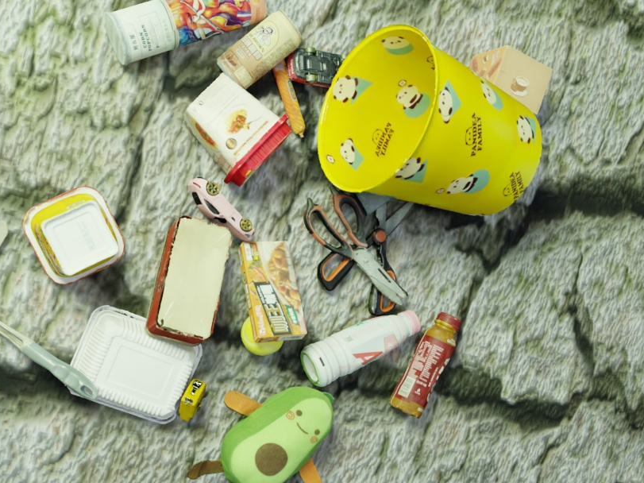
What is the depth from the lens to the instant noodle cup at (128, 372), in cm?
103.8
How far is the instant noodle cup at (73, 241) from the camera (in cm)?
96.0
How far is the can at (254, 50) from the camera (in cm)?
103.2
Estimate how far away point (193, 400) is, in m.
1.054
